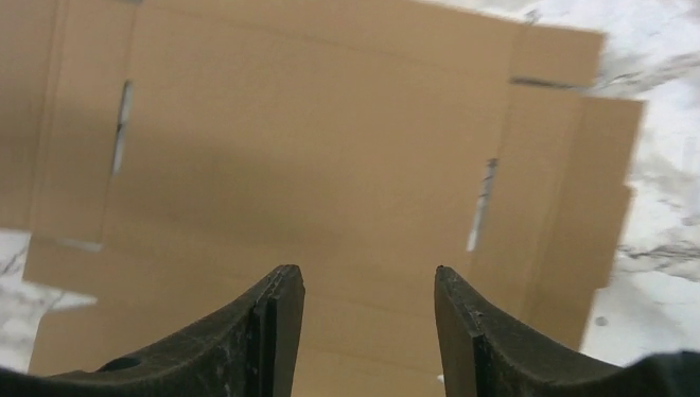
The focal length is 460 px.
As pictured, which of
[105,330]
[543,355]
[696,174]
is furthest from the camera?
[105,330]

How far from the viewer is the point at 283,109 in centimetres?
25.1

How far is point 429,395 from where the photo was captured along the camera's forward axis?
0.803 feet

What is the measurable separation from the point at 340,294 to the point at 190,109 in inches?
5.03

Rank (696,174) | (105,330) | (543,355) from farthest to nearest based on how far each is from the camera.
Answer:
(105,330) → (696,174) → (543,355)

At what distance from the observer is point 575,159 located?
9.36 inches

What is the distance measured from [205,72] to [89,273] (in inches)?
4.98

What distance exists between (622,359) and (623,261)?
54mm

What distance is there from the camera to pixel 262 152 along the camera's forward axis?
25.2 cm

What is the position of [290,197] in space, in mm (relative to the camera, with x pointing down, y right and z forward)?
(0, -31, 251)

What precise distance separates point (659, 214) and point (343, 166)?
17.2cm

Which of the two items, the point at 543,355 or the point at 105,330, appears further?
the point at 105,330

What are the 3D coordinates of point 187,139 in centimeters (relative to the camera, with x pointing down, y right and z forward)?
(-3.1, -8.7, 25.5)

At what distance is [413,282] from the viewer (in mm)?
245

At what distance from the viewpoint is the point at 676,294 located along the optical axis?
0.233 m

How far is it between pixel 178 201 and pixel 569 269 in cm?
21.4

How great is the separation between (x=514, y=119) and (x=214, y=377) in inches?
8.31

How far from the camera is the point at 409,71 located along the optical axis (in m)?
0.245

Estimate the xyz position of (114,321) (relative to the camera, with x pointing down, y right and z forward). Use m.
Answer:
(0.068, -0.129, 0.259)

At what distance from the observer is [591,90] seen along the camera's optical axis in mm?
237

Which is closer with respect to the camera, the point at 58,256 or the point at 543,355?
the point at 543,355

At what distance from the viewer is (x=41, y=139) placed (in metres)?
0.262
